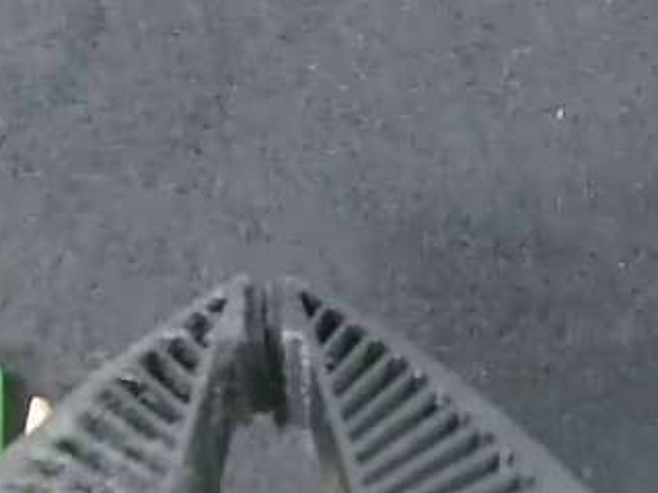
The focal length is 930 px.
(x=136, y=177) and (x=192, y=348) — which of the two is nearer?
(x=192, y=348)

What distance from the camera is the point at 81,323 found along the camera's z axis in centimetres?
17.2

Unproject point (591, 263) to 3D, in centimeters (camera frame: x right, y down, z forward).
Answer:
(4.9, 0.3, 17.4)

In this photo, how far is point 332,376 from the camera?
0.112 metres

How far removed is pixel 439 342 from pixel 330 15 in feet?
0.225

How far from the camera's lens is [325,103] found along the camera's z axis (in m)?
0.181

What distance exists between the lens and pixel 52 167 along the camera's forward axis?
178mm

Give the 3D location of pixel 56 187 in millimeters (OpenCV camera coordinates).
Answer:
(-52, -11, 177)

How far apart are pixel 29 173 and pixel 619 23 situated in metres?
0.120

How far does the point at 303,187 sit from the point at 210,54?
0.033 meters

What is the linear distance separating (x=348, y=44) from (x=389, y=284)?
4.9cm

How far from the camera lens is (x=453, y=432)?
10.3cm

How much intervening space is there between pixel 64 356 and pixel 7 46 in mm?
63

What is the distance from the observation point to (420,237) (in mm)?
176

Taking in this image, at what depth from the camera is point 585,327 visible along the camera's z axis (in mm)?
172

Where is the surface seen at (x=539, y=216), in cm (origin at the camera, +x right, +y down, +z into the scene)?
(4.0, -0.6, 17.6)

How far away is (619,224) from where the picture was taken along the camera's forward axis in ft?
0.578

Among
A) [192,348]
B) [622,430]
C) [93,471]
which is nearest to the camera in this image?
[93,471]

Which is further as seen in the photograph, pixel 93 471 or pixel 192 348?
pixel 192 348

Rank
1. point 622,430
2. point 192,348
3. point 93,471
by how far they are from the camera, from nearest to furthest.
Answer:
point 93,471, point 192,348, point 622,430

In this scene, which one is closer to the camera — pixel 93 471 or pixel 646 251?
pixel 93 471

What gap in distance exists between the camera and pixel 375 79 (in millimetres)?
182

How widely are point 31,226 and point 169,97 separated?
3.6cm
